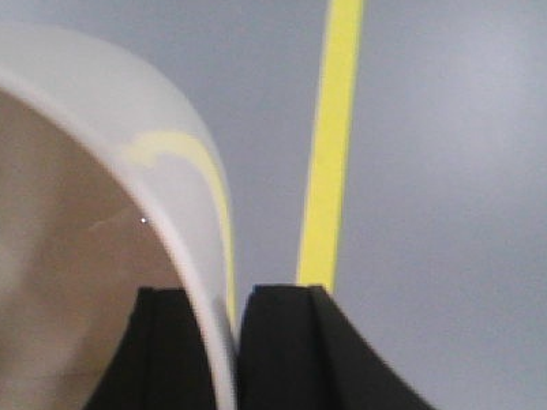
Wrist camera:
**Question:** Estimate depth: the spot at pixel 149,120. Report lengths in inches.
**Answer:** 4 in

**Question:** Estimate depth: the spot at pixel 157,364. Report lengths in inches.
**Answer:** 4 in

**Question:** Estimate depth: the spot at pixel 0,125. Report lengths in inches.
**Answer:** 7 in

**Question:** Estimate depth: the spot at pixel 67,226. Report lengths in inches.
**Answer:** 7 in

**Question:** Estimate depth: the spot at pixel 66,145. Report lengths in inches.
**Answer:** 7 in

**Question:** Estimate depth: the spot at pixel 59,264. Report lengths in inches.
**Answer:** 7 in

